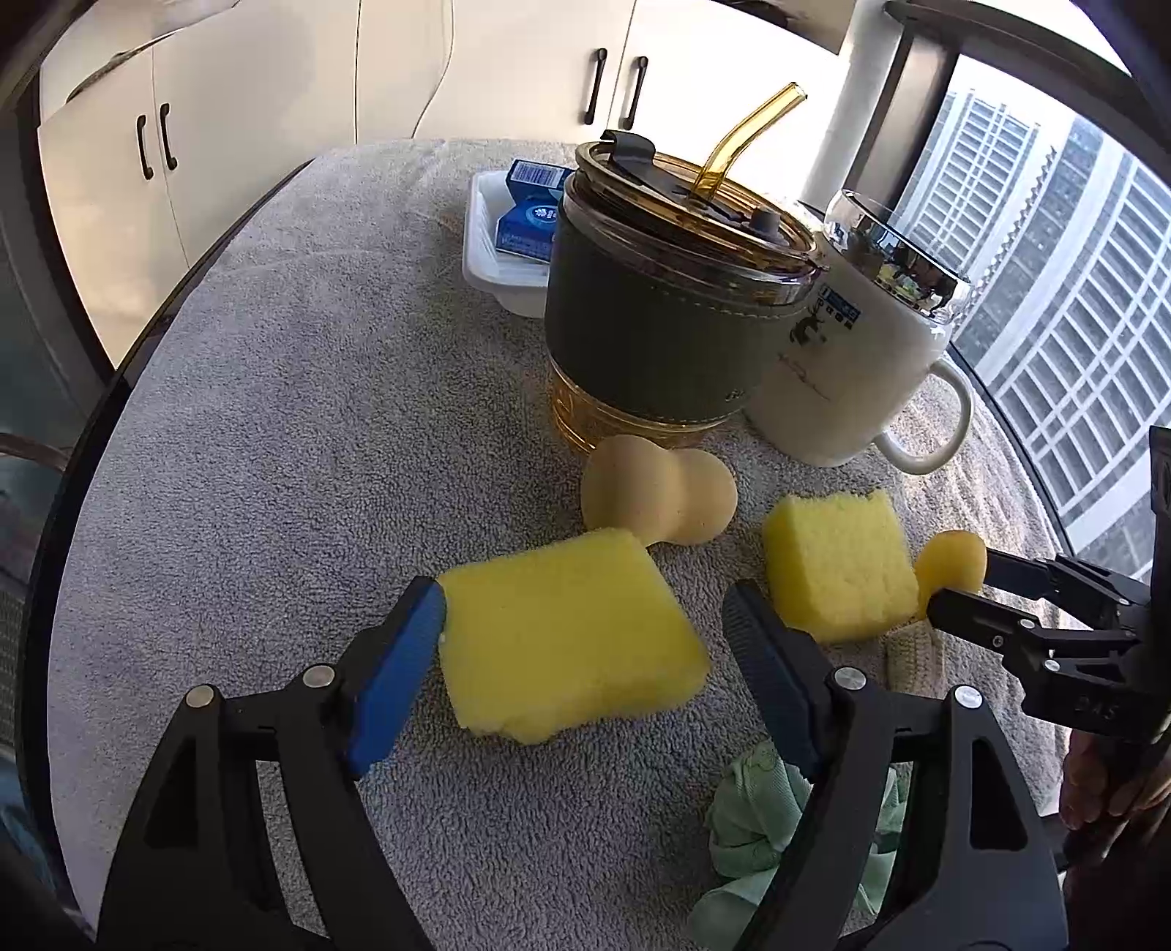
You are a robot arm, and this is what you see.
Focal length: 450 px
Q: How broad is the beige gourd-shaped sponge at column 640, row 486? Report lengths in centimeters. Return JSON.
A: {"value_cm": 3.2}
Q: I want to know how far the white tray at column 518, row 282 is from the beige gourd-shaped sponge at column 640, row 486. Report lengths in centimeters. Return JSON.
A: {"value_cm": 12.0}
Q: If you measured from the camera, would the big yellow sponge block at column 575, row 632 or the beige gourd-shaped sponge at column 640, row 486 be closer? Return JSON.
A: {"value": "big yellow sponge block"}
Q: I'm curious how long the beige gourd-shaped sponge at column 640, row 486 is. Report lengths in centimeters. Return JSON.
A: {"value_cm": 5.5}
